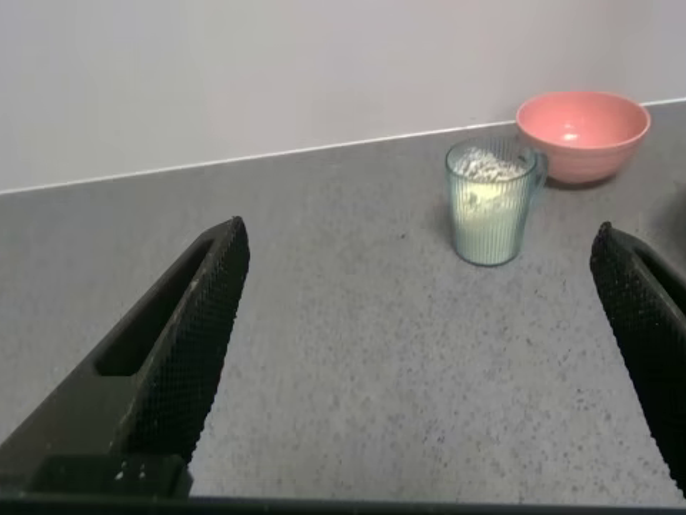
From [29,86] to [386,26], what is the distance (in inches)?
19.93

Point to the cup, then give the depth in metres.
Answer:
(490, 200), 0.404 metres

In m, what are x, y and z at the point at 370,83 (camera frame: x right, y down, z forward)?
(0.041, -0.248, 0.655)

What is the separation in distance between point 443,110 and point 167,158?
432 millimetres

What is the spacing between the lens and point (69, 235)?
25.55 inches

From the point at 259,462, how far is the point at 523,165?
35.5 centimetres

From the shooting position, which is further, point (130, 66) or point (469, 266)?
point (130, 66)

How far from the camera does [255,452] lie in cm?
36.3

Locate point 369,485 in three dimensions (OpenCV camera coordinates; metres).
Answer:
(0.020, 0.162, 0.327)

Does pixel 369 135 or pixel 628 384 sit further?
pixel 369 135

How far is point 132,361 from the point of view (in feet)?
0.274

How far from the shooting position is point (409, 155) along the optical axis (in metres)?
0.657

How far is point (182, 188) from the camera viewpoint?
0.694m

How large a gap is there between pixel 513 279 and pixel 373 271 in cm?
14.3

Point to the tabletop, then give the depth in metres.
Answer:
[359, 329], 0.436 metres

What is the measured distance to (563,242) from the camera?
1.544 feet

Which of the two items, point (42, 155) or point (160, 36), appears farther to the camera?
point (42, 155)

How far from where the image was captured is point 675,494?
0.931ft

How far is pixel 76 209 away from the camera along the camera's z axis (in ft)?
2.288
